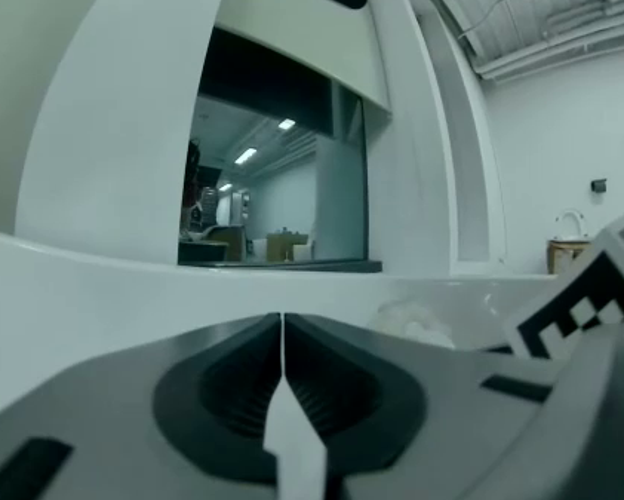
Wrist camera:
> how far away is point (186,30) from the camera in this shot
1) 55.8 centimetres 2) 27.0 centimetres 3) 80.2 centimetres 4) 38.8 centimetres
2
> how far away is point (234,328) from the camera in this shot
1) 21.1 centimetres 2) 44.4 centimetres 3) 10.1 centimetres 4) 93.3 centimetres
3
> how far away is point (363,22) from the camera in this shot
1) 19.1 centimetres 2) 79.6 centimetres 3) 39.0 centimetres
2
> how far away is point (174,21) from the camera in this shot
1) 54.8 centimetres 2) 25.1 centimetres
2
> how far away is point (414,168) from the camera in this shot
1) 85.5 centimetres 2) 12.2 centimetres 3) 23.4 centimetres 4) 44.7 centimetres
1
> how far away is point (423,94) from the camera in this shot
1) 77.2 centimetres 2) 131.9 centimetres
1
